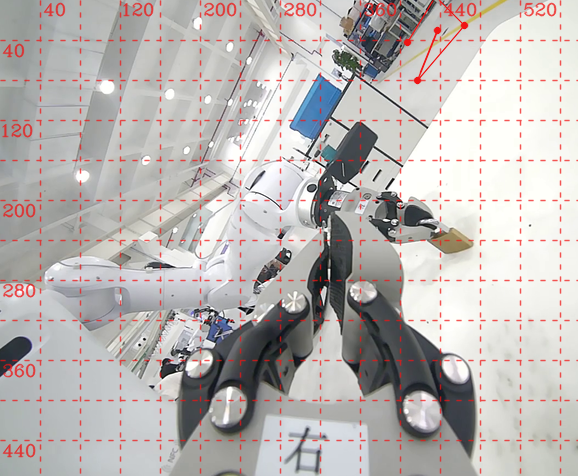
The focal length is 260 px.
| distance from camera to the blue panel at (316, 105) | 1.90 meters |
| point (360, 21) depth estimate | 4.43 meters |
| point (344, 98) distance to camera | 1.78 meters |
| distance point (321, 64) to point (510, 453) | 6.58 meters |
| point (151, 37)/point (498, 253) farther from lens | point (151, 37) |
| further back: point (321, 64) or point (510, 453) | point (321, 64) |
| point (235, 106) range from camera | 5.75 meters |
